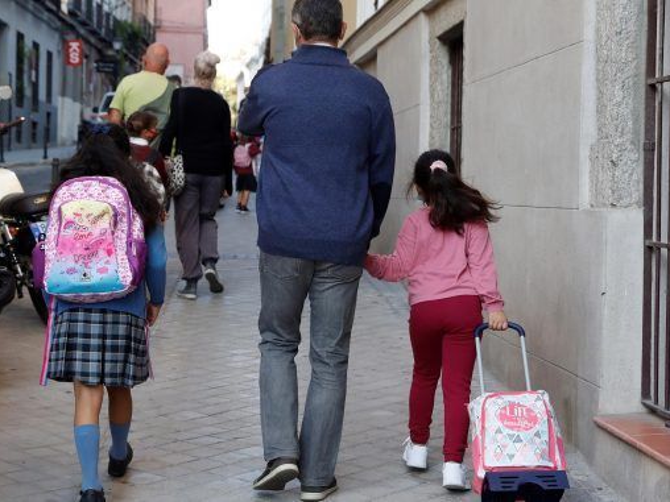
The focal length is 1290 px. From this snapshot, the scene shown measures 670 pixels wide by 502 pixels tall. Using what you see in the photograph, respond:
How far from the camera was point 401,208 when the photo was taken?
12154 mm

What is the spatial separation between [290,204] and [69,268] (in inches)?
35.8

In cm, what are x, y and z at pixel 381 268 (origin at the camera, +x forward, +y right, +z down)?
(555, 20, 7)

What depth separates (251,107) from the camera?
5.25m

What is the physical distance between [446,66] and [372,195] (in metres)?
5.82

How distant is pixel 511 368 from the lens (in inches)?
287

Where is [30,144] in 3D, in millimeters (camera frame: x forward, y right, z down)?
(40160, -9430, -3315)

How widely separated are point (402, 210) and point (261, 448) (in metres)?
6.15

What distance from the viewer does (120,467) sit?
18.3 ft

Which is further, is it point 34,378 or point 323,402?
point 34,378

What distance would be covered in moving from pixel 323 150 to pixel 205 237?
5.91 m

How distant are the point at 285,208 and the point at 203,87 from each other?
233 inches

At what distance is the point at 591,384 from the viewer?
573 centimetres

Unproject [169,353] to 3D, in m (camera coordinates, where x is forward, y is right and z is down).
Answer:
(8.52, -1.09, 0.68)

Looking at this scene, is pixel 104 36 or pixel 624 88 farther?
pixel 104 36

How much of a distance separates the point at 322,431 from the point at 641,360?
56.3 inches

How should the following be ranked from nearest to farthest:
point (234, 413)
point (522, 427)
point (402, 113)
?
1. point (522, 427)
2. point (234, 413)
3. point (402, 113)

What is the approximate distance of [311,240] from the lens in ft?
16.9

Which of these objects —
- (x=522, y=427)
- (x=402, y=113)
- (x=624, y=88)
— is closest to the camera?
(x=522, y=427)

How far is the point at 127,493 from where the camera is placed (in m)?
5.42

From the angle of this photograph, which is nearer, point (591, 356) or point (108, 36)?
point (591, 356)

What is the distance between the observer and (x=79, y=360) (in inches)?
197

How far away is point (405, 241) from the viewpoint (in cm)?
563
